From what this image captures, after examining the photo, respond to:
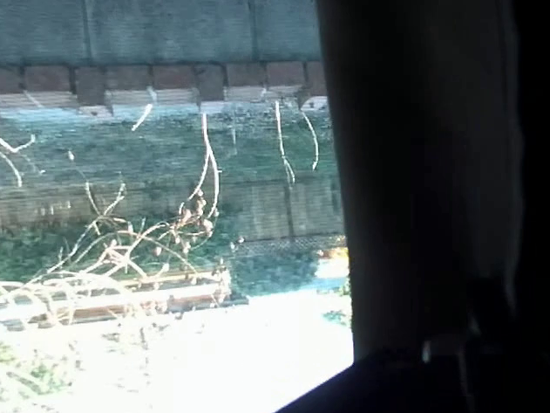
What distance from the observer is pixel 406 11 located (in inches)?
7.97

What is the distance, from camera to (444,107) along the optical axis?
0.652 ft

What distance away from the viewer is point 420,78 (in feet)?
0.66

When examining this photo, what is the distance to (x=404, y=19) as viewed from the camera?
0.20 meters

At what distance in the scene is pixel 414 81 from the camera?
20.2 centimetres

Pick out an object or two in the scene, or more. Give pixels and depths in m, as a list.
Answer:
- curtain (411, 153): 0.200 m

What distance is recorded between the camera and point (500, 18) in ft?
0.63

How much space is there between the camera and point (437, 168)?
19.7 cm

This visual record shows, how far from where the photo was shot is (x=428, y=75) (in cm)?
20.1
